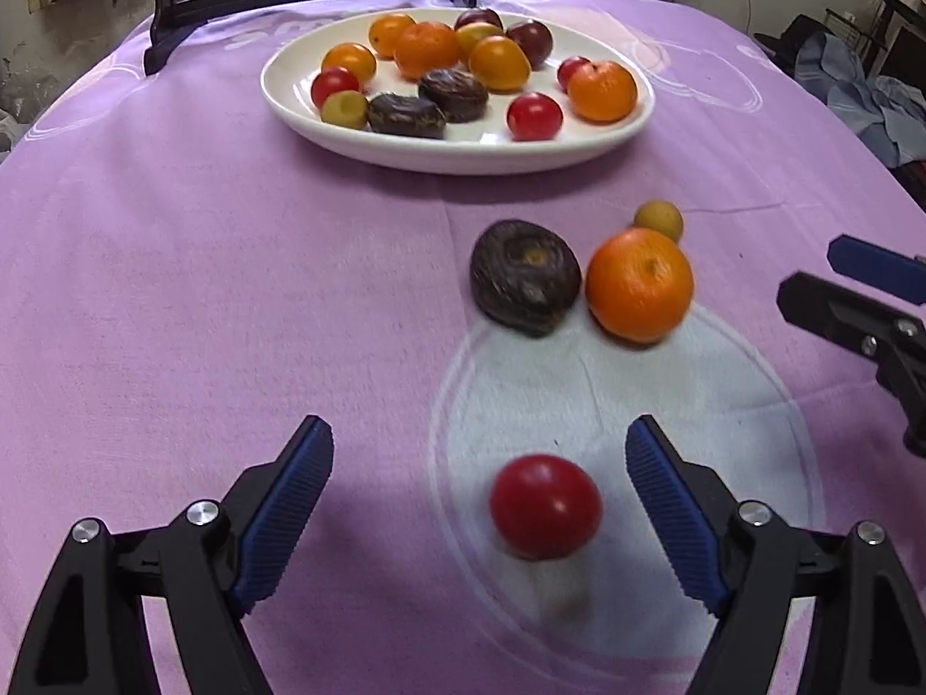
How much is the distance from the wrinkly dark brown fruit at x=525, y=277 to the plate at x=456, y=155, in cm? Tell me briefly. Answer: Estimated: 6.3 cm.
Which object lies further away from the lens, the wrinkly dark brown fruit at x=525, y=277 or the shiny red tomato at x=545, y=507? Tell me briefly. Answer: Probably the wrinkly dark brown fruit.
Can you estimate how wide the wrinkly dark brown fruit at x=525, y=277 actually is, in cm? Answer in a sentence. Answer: I'd put it at 4.2 cm.
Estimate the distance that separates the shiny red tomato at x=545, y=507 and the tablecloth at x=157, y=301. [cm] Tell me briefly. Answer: About 17.5 cm, straight-line.
